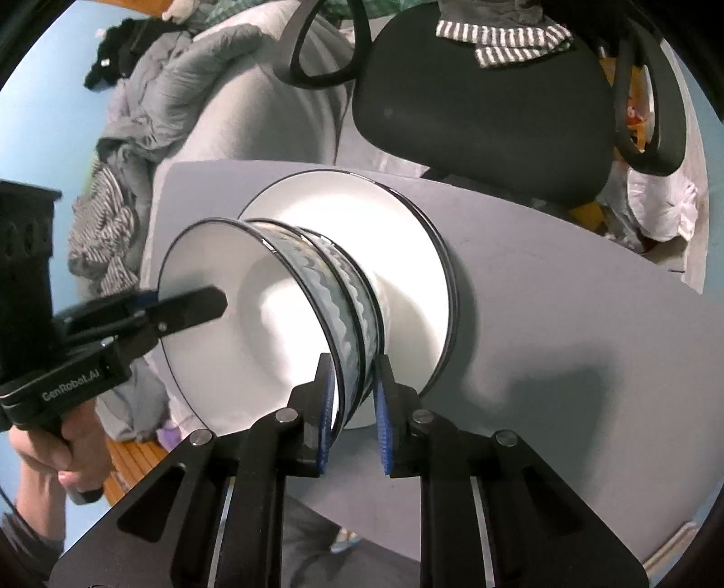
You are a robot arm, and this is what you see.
> how far away is pixel (153,325) from the camera in this shot
No need to be exact.
105 millimeters
> please estimate depth for the plate at pixel (397,235)
No need to be exact.
142 millimeters
> depth from camera for pixel (159,257)
No need to be exact.
352 millimeters
> What's the straight distance from the plate at pixel (397,235) over to pixel (469,377)? No need to be exact.
111 millimeters
> What's the depth to pixel (370,260)? No need to be exact.
150 millimeters
> Report the depth value at pixel (555,139). No need to be exact.
274 millimeters
